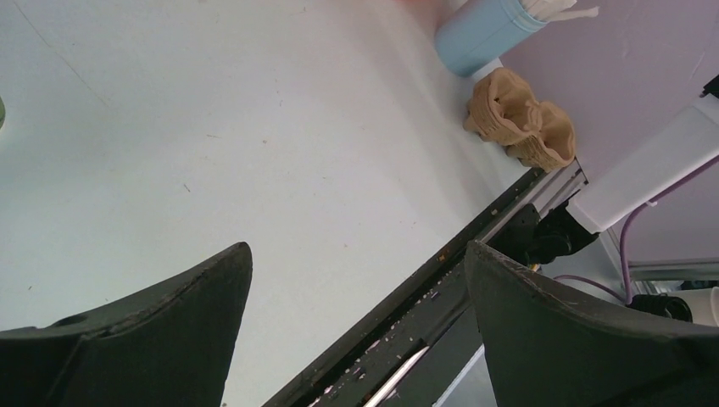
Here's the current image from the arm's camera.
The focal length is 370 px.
### How far apart are the point at (502,92) and the point at (401,59) in real space, point to point (mm)? Use a full sentence.
The segment joining the point at (502,92) and the point at (401,59) has a length of 178mm.

### The point at (215,97) or the point at (548,134): which one is nearer the camera? Use a full sentence.
Weighing the point at (215,97) against the point at (548,134) for camera distance, the nearer is the point at (215,97).

### What's the depth of the point at (19,245) in this frame (mm)? Use a full sentence.
The point at (19,245) sits 310mm from the camera.

### how far past the point at (355,100) is the point at (502,92), depth-wise
(in mm) Use a full sentence.
From the viewpoint, the point at (502,92) is farther than the point at (355,100) by approximately 84mm.

